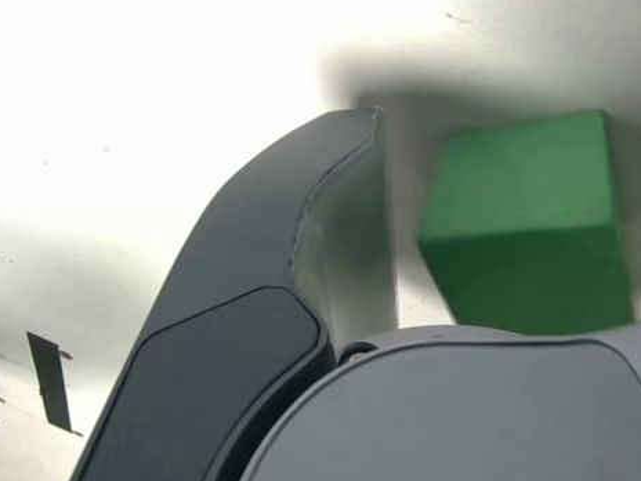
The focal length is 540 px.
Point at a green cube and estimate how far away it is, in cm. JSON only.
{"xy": [518, 231], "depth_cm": 10.7}
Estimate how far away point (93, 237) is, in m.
0.23
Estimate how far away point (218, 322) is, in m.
0.07
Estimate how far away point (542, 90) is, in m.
0.13
